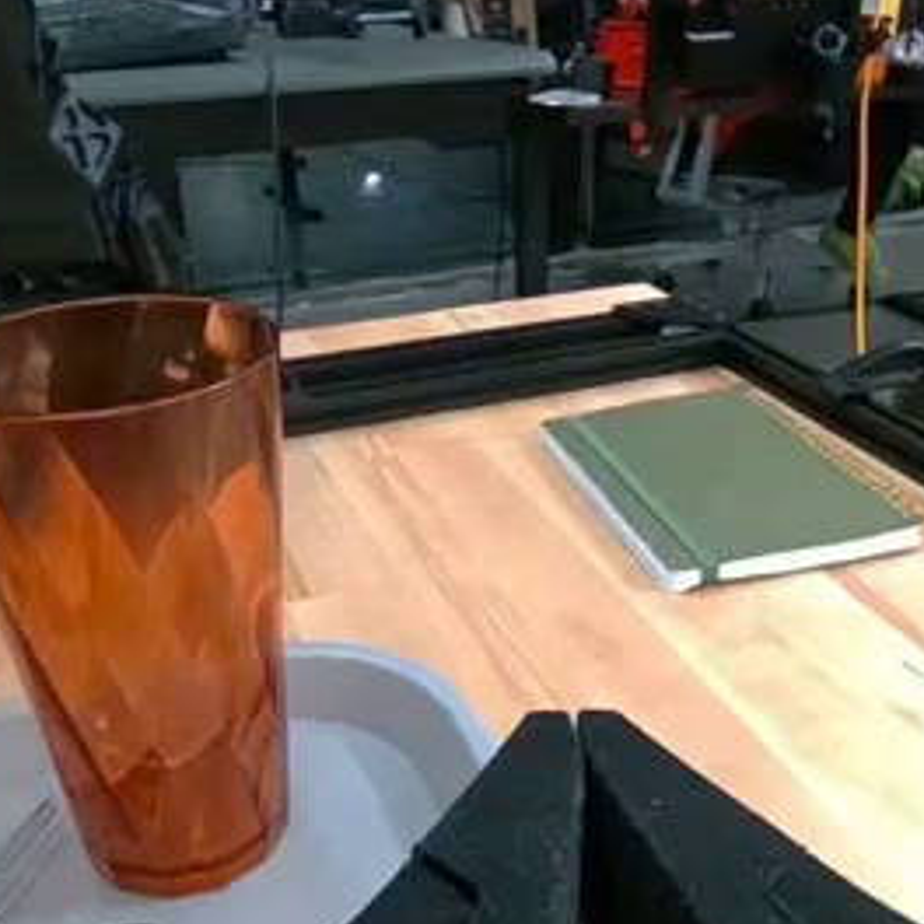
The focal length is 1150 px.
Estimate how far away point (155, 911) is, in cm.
32.9
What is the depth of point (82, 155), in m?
0.52
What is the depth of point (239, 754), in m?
0.32
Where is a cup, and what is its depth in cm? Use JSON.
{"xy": [124, 635], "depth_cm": 28.1}
